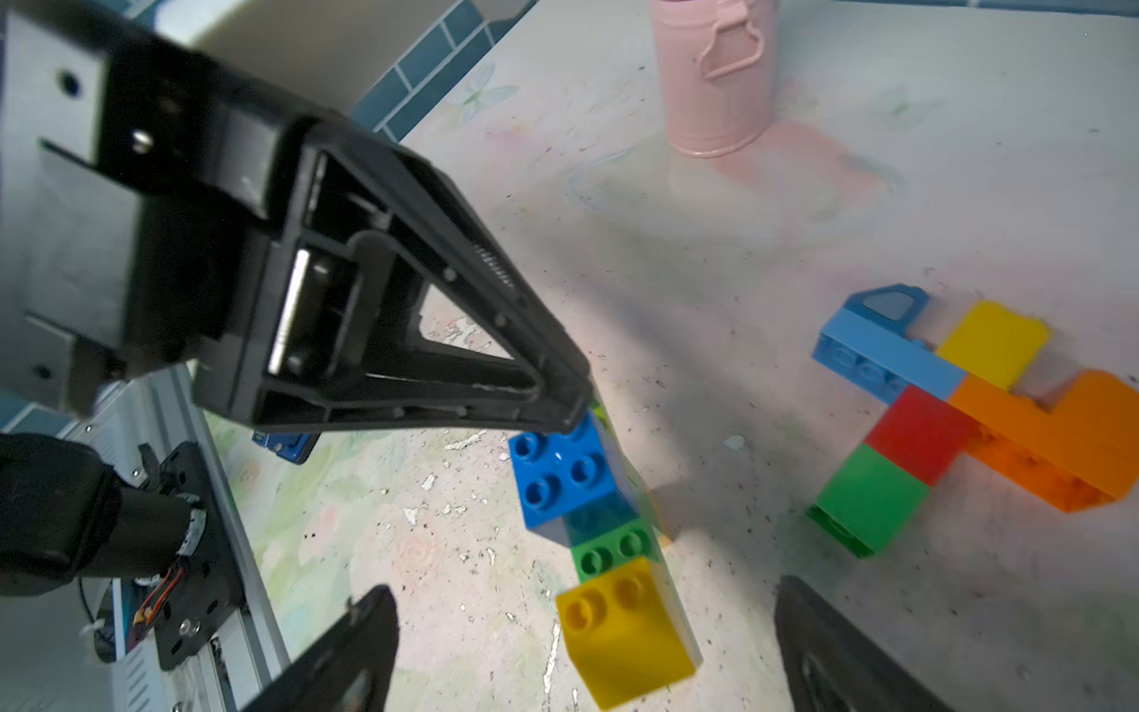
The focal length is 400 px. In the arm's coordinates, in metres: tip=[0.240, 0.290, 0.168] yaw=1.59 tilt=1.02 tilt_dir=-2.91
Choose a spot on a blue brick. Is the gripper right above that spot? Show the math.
Blue brick: pixel (560, 470)
Going straight down, the gripper lands at: (604, 601)
Offset right in the image ≈ -0.010 m
Offset up in the image ≈ 0.033 m
Image right, in the arm's axes = (cos(yaw), sin(yaw)) = (cos(1.59), sin(1.59)) = (-0.019, 1.000)
Image up, in the arm's axes = (-sin(yaw), cos(yaw)) = (-1.000, -0.019)
Move = offset right · image right + offset up · image up = -0.010 · (-0.019, 1.000) + 0.033 · (-1.000, -0.019) = (-0.033, -0.011) m
Target = tip + move = (0.240, 0.290) + (-0.033, -0.011) = (0.207, 0.279) m
Length of the move = √((-0.033)² + (-0.011)²) = 0.035 m
Lined up (within 0.02 m)? 0.035 ≥ 0.02, so no
